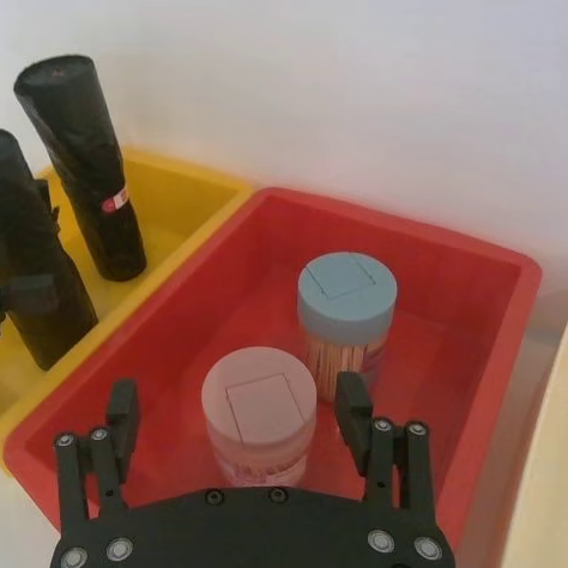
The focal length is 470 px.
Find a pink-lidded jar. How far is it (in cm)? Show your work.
Location: (258, 391)
Edges: (205, 416), (315, 416)
Span in pixels = 315 - 205 = 110 px
Real span ≈ 4.5 cm
Distance from the camera = focal length * real span / span in pixels = 470 * 4.5 / 110 = 19.2 cm
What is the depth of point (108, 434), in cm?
14.4
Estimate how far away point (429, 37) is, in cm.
23.0
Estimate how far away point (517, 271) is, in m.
0.255
